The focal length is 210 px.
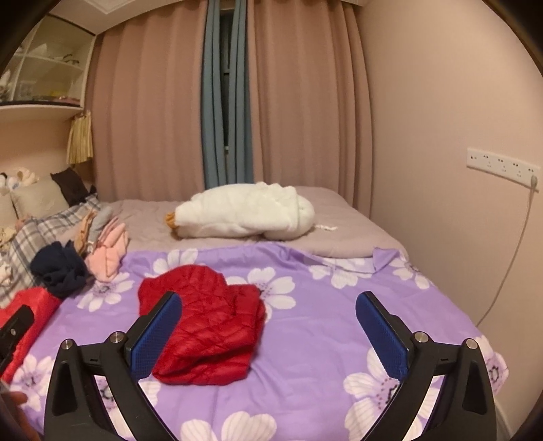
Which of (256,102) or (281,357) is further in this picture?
(256,102)

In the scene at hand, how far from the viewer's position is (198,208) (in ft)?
2.44

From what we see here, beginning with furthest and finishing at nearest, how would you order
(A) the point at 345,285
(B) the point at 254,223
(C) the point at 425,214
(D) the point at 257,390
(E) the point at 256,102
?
1. (E) the point at 256,102
2. (C) the point at 425,214
3. (B) the point at 254,223
4. (A) the point at 345,285
5. (D) the point at 257,390

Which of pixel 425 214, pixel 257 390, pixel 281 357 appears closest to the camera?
pixel 257 390

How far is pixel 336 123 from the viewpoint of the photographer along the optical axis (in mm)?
1210

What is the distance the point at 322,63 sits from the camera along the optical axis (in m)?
1.03

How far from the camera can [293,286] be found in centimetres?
57.3

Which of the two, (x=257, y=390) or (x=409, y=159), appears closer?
(x=257, y=390)

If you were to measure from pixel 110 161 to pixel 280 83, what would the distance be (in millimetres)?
1370

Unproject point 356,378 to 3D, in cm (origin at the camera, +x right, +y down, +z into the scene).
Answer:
(15.1, 25.7, 29.3)

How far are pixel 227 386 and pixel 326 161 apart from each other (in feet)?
4.43

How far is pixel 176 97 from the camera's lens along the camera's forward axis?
1087 mm

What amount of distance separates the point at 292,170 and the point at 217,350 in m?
1.23

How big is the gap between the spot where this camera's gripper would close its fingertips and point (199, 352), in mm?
248

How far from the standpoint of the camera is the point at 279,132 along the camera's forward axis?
1228 mm

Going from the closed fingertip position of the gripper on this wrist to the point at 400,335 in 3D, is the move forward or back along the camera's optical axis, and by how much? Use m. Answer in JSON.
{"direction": "back", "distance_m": 0.064}

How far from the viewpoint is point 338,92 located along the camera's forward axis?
1.13 metres

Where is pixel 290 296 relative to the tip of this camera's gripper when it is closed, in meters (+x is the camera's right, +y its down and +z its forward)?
(0.046, 0.122, 0.399)

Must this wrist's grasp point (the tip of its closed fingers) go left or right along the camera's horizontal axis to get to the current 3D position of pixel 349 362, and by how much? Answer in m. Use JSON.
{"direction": "right", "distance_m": 0.146}

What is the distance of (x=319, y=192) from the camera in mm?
1287

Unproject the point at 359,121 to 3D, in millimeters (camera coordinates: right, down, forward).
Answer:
(603, -791, 1211)

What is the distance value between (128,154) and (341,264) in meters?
1.57

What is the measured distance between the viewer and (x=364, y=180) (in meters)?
1.37

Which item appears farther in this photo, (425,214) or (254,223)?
(425,214)

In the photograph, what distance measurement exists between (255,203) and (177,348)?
1.805 ft

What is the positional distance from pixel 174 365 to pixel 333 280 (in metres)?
0.48

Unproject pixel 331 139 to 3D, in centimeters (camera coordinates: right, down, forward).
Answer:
(39.4, -63.7, 125.6)
